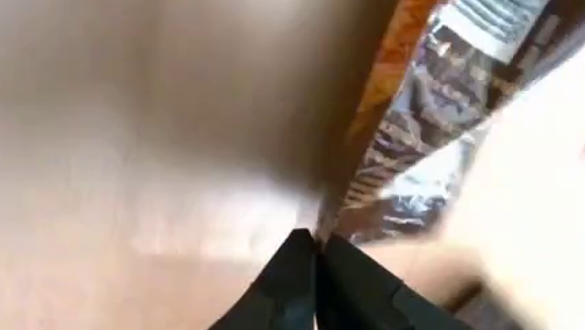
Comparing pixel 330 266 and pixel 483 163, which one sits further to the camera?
pixel 483 163

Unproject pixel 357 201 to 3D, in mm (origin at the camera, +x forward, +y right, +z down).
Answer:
(124, 18, 10)

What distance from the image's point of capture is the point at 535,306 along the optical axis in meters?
0.181

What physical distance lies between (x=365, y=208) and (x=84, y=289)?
8.5cm

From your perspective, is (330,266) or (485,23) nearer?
(330,266)

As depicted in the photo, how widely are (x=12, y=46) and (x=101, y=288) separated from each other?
7.1cm

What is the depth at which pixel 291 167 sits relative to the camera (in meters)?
0.125

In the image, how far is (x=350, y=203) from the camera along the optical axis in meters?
0.123

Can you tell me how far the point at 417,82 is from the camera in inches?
4.29

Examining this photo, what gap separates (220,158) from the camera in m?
0.119

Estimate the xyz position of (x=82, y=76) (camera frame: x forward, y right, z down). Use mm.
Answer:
(102, -50, -21)

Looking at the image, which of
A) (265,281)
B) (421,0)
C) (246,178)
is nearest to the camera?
(265,281)

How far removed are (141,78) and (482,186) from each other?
0.359 ft

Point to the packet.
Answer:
[337, 222]

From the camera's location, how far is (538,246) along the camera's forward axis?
0.165m

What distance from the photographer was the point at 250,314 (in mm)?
63

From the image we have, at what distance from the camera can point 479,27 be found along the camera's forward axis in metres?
0.109

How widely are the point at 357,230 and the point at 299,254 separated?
0.048 m
